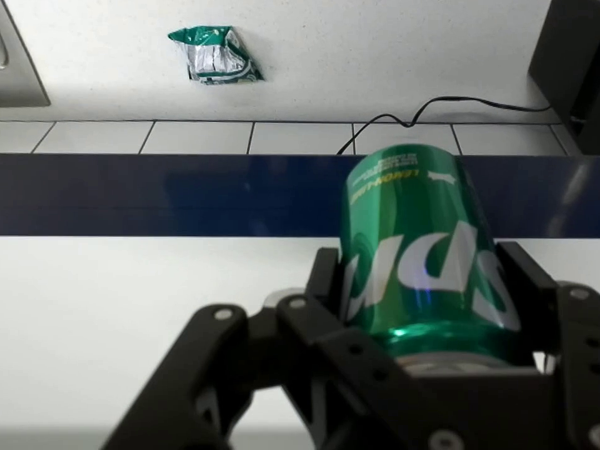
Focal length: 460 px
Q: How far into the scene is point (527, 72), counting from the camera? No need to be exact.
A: The camera is 84 centimeters from point (527, 72).
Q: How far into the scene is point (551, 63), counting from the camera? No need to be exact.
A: The camera is 75 centimeters from point (551, 63).
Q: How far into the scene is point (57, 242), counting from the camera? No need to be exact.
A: The camera is 25 centimeters from point (57, 242).
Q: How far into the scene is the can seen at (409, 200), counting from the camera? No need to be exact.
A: The camera is 15 centimeters from the can seen at (409, 200).
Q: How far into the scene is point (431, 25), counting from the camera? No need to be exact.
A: The camera is 78 centimeters from point (431, 25).
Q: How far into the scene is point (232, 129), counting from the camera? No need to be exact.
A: The camera is 92 centimeters from point (232, 129).
